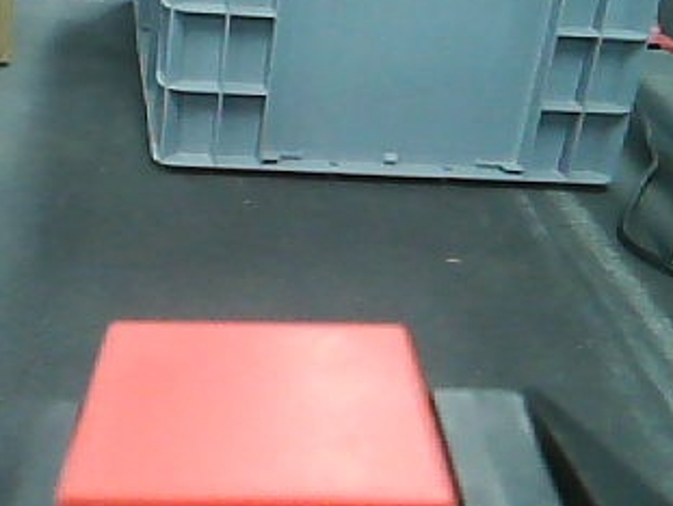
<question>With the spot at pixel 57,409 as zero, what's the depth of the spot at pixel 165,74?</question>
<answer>70.5 centimetres</answer>
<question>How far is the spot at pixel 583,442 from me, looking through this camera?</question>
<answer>10.4 centimetres</answer>
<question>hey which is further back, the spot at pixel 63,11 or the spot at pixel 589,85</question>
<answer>The spot at pixel 63,11</answer>
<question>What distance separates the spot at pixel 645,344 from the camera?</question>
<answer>69.0 centimetres</answer>
